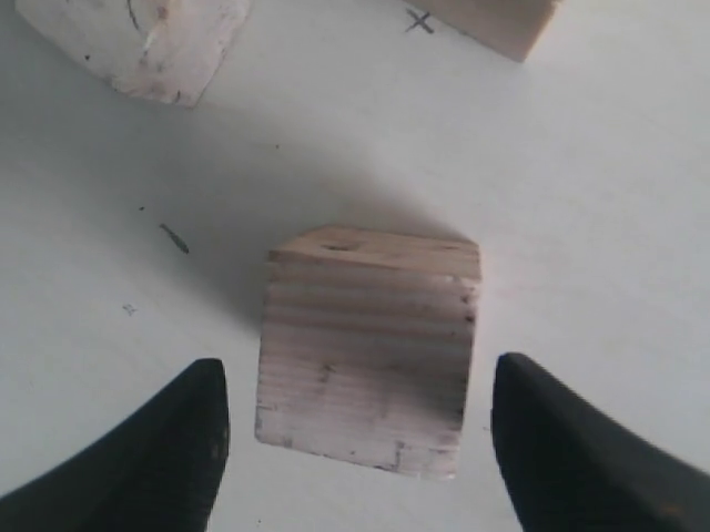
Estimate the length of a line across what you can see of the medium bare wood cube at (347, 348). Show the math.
Actual span: about 5.0 cm
Opposite edges: (261, 340), (470, 360)
Apparent span = sqrt((470 - 261)^2 + (360 - 340)^2) = 210 px
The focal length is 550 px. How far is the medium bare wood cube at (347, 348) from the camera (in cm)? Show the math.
Distance = focal length * actual span / apparent span = 550 * 5.0 / 210 = 13.1 cm
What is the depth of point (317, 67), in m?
0.170
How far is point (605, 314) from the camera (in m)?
0.163
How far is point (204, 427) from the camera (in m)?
0.103
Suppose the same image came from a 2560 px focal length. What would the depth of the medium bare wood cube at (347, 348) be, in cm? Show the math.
Distance = focal length * actual span / apparent span = 2560 * 5.0 / 210 = 61.0 cm
